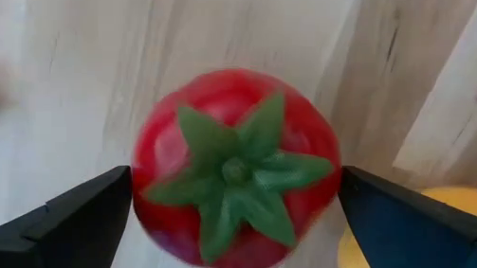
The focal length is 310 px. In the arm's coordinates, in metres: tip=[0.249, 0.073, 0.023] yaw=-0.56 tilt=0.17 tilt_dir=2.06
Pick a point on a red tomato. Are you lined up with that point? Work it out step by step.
Red tomato: at (235, 170)
Where the gripper would land: (239, 181)
Error right in the image ≈ 0.001 m
Error up in the image ≈ 0.018 m
Image right, in the arm's axes = (cos(yaw), sin(yaw)) = (cos(-0.56), sin(-0.56)) = (0.847, -0.531)
Image up, in the arm's axes = (-sin(yaw), cos(yaw)) = (0.531, 0.847)
Move = error right · image right + error up · image up = 0.001 · (0.847, -0.531) + 0.018 · (0.531, 0.847) = (0.010, 0.015) m
Target = tip + move = (0.249, 0.073) + (0.010, 0.015) = (0.259, 0.088) m
Distance to move = √(0.010² + 0.015²) = 0.018 m
Lined up (within 0.02 m)? 0.018 < 0.02, so yes
